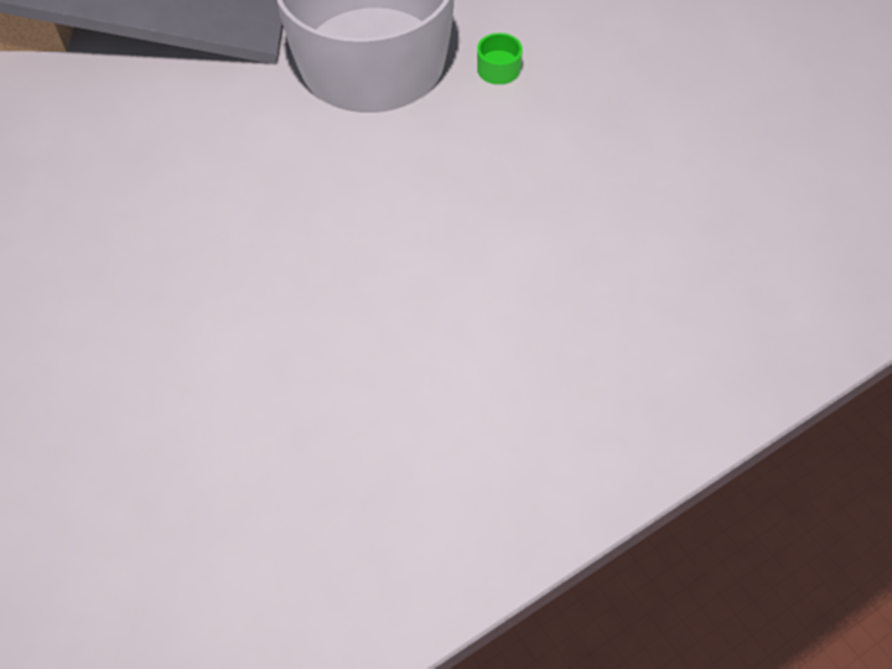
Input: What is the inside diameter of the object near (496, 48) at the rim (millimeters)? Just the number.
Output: 32
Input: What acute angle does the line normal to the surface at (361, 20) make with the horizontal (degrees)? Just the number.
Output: 90
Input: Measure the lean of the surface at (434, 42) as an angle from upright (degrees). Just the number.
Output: 5
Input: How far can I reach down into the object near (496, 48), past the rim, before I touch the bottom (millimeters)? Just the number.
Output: 17
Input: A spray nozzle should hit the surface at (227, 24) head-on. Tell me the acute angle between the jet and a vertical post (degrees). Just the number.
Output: 14
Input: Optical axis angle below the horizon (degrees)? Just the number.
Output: 59
